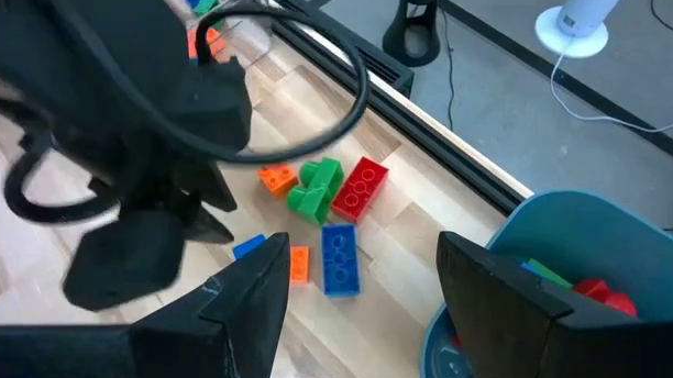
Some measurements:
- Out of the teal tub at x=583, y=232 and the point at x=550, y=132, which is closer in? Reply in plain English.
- From the camera's viewpoint, the closer of the teal tub at x=583, y=232 and the point at x=550, y=132 is the teal tub at x=583, y=232.
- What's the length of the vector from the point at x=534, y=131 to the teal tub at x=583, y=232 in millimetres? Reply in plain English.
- The distance separating the point at x=534, y=131 and the teal tub at x=583, y=232 is roughly 1253mm.
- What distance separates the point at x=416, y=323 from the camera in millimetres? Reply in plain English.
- The distance from the camera to the point at x=416, y=323 comes out to 325mm.
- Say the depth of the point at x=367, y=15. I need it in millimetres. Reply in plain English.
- The distance between the lens and the point at x=367, y=15 is 1628mm.
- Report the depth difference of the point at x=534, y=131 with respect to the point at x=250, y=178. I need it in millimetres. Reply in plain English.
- The range offset of the point at x=534, y=131 beyond the point at x=250, y=178 is 957mm.
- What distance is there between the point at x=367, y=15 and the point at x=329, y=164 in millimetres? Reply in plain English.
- As the crow flies, the point at x=367, y=15 to the point at x=329, y=164 is 1488mm.
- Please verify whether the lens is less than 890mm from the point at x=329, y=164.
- yes
